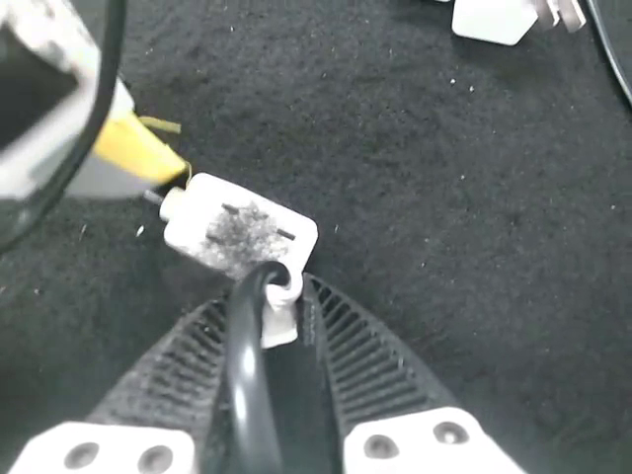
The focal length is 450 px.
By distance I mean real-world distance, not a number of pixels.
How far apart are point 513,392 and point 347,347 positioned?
0.322 ft

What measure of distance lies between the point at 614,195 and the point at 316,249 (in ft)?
0.402

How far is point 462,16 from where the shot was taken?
0.606 ft

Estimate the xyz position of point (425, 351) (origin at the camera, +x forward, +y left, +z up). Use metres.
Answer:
(0.168, -0.043, -0.045)

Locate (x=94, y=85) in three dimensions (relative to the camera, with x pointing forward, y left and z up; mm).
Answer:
(95, 46, 31)

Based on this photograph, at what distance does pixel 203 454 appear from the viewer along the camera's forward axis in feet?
0.250

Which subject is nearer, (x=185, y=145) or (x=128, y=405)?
(x=128, y=405)

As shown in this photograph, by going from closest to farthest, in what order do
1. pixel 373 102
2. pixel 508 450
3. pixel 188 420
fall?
pixel 188 420
pixel 508 450
pixel 373 102

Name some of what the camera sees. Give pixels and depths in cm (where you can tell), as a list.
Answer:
- black cable [247,394]
- white outlet socket [241,229]: 15.6 cm

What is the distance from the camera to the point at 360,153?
0.182 metres

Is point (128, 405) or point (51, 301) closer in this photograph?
point (128, 405)

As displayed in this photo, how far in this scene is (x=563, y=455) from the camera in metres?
0.162

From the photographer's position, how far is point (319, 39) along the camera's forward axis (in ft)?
0.625

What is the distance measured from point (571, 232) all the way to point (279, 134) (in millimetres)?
122

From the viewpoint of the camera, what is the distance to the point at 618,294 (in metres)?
0.174

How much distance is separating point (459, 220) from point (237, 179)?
9.0 cm

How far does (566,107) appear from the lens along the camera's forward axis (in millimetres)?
188

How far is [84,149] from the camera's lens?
0.335ft
